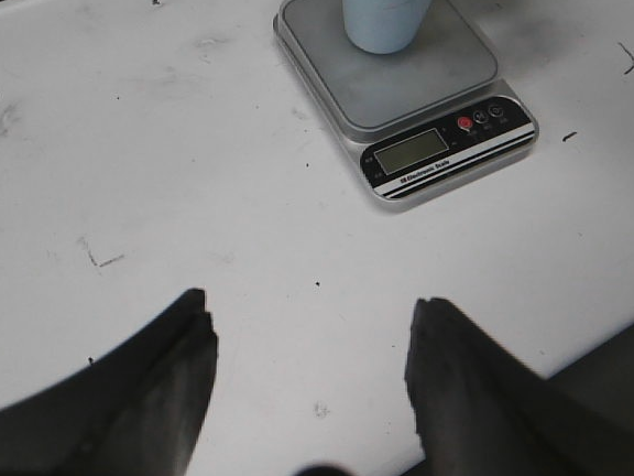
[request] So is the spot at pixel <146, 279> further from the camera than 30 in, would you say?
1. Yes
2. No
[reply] 2.
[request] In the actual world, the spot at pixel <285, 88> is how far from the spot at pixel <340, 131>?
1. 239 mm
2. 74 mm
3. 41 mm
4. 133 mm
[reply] 2.
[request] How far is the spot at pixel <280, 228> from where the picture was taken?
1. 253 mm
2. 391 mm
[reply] 2.
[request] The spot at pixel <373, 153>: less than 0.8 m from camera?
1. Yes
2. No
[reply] 1.
